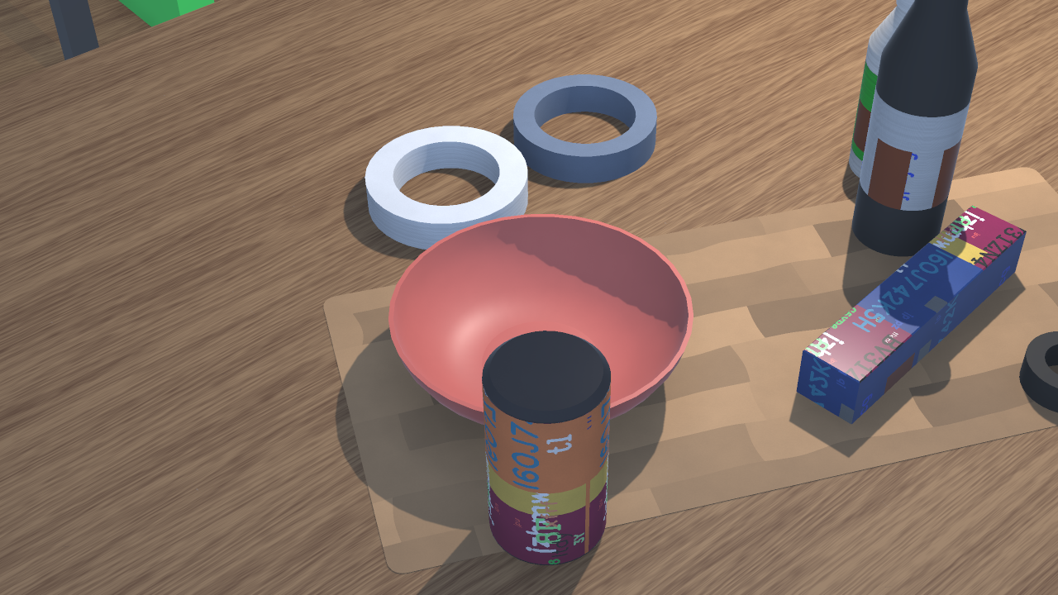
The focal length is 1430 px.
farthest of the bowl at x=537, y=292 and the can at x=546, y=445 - The bowl.
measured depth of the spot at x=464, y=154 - 1.05 m.
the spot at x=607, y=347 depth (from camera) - 0.91 m.
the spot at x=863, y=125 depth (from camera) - 1.02 m.
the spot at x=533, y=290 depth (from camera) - 0.94 m.
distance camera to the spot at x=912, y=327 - 0.87 m.
